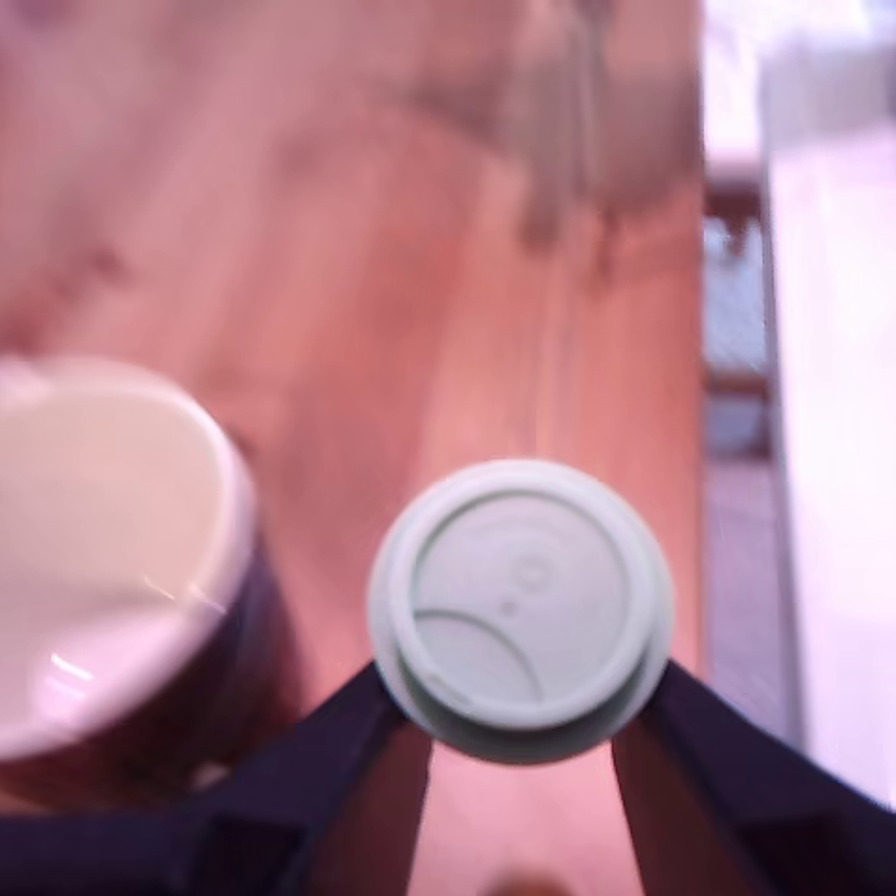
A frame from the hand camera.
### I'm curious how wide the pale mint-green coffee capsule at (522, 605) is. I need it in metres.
Maybe 0.035 m.

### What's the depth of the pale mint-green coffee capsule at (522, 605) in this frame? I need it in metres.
It's 0.097 m away.

